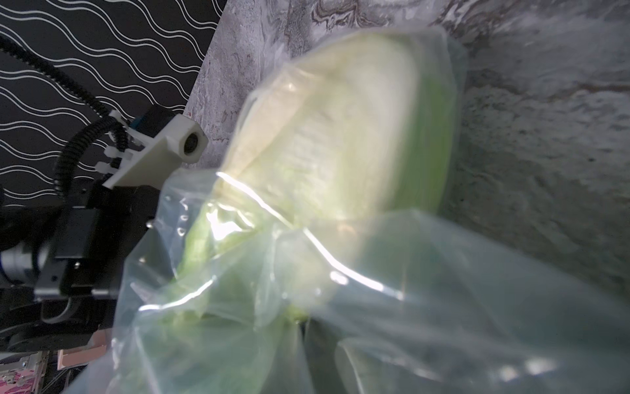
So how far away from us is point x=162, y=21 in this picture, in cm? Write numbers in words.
thirty-eight centimetres
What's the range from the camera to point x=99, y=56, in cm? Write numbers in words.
thirty-six centimetres
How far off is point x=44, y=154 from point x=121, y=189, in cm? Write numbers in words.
forty-three centimetres
